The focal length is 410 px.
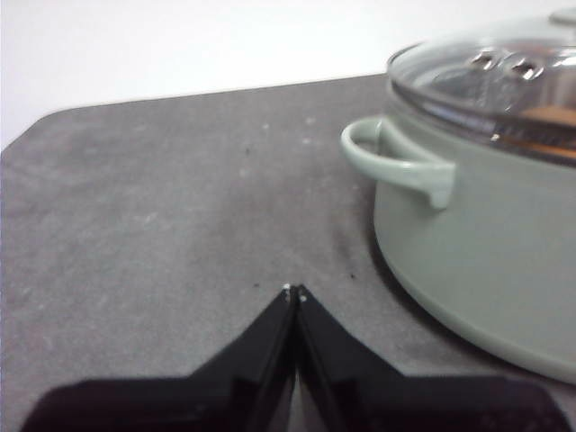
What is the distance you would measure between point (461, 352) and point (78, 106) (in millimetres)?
708

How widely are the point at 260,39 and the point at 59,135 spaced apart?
34.8 centimetres

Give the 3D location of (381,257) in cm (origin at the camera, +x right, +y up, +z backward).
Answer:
(6.8, -3.3, -32.1)

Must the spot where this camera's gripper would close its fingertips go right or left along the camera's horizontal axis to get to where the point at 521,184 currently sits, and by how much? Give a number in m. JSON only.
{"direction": "right", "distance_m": 0.094}

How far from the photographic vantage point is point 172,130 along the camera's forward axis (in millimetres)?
578

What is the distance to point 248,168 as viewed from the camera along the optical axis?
1.523ft

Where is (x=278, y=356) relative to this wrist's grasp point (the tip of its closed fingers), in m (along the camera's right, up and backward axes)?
(-0.004, -0.004, 0.041)

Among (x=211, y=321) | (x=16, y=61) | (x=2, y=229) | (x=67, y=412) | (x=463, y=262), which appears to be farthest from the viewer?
(x=16, y=61)

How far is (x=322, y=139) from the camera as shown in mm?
518

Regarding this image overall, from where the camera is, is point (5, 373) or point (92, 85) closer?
point (5, 373)

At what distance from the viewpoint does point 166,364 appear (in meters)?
0.251

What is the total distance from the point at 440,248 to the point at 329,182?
0.725ft

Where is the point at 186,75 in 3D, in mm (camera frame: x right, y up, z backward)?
(-185, 242, -701)

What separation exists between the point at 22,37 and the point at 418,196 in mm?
699

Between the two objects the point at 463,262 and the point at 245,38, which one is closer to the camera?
the point at 463,262

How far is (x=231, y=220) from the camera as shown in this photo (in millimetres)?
378

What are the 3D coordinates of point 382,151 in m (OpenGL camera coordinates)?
(0.052, 0.039, -0.244)

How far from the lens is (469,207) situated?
7.55 inches

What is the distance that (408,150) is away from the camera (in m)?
0.214

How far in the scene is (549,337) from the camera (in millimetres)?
190

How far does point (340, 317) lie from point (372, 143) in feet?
0.379

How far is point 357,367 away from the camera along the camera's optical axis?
81mm

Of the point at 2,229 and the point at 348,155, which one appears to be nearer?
the point at 348,155

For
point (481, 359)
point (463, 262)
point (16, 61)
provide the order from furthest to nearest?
point (16, 61), point (481, 359), point (463, 262)

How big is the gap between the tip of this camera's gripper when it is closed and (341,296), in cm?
16.3

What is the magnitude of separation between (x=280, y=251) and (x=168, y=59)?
0.494 m

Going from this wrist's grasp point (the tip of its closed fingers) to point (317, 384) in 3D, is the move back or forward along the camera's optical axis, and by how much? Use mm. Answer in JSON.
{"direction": "back", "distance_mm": 47}
